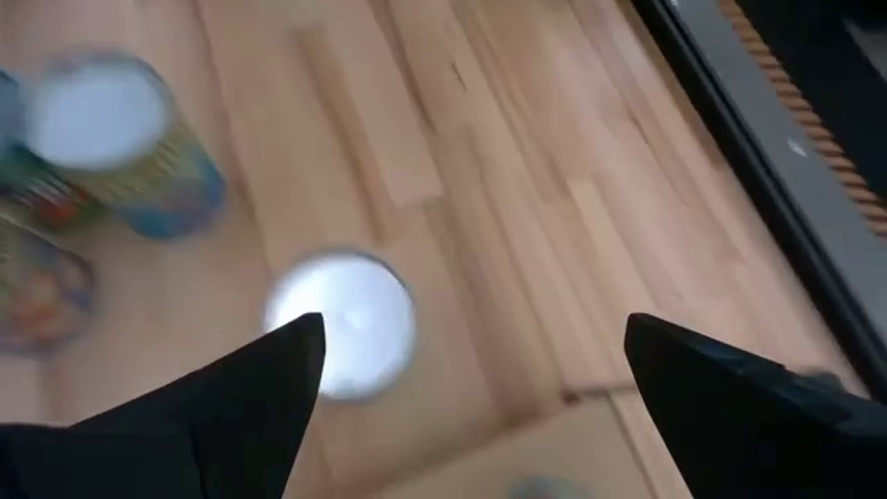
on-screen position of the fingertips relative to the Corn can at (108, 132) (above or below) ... below
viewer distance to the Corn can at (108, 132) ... 9in
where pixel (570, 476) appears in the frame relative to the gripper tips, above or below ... below
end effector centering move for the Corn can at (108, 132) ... 7in to the left, then 1in up
